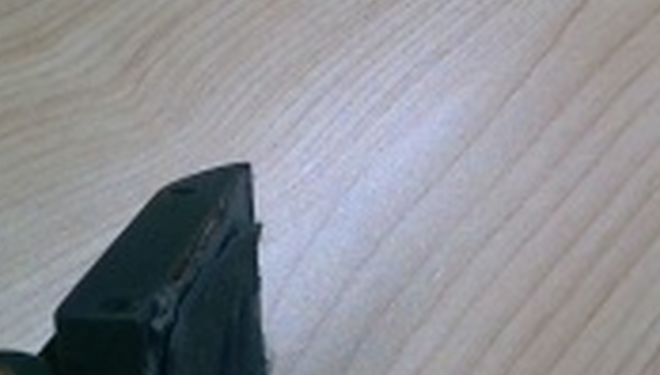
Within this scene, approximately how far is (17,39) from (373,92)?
0.240ft

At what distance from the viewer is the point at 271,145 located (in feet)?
0.56

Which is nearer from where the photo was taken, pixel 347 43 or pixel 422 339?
pixel 422 339

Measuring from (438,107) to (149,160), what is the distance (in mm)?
63

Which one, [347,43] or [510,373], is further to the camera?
[347,43]

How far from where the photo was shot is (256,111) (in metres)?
0.17

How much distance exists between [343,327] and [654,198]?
80mm

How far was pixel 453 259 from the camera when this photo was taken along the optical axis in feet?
0.55

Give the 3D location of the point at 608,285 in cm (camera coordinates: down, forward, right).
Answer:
(2.1, 17.0, 6.0)

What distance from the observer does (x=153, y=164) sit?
16.6 cm

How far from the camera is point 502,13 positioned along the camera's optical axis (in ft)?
0.66

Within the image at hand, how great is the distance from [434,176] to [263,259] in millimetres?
41

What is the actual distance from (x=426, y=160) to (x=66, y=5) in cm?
8.2

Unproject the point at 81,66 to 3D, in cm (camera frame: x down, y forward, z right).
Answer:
(-2.4, 17.3, -4.9)

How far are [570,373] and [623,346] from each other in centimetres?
1.4

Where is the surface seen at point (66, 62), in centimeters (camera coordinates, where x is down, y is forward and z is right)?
(-2.5, 17.3, -5.2)

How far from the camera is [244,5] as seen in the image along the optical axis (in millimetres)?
187

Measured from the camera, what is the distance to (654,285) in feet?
0.56

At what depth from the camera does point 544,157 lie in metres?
0.18

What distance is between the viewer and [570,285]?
168 mm
